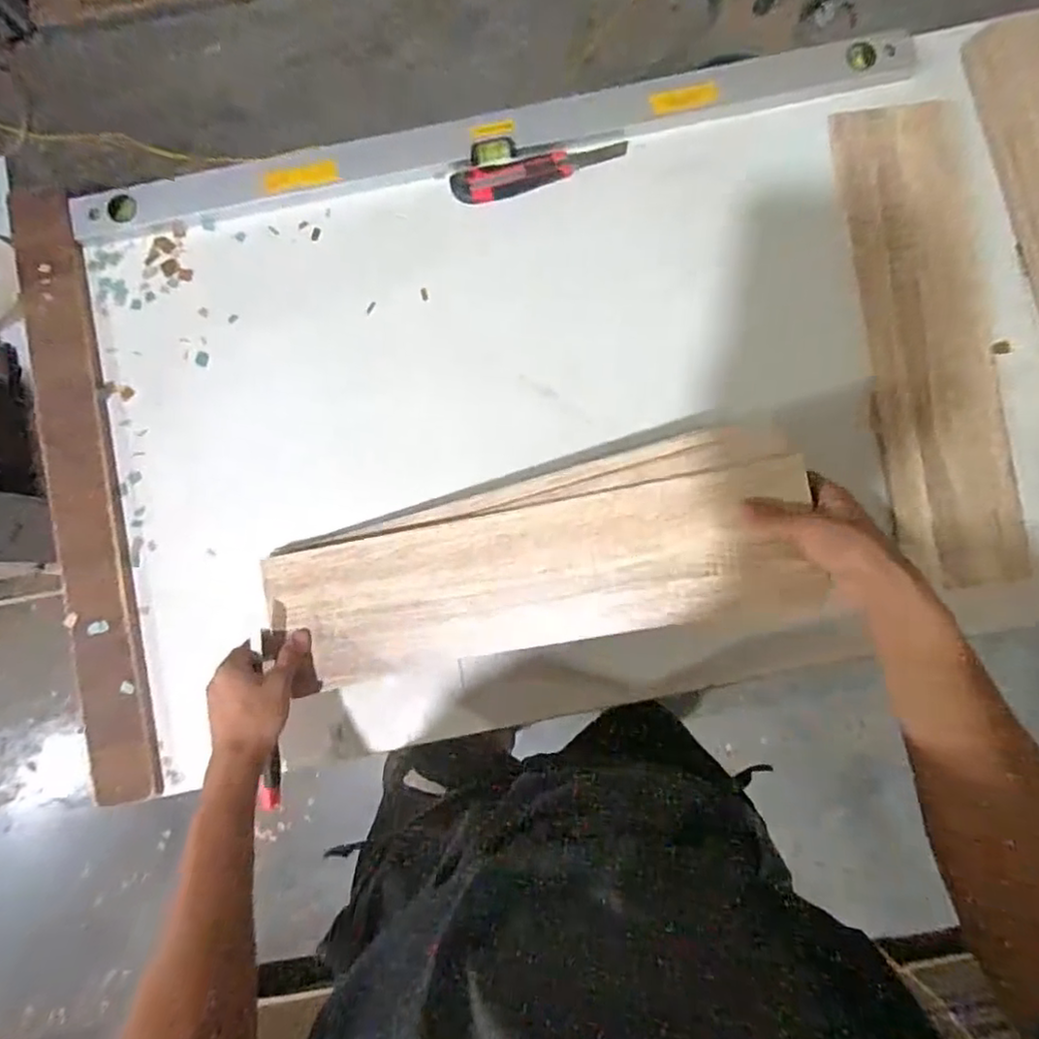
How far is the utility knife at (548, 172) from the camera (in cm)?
75.7
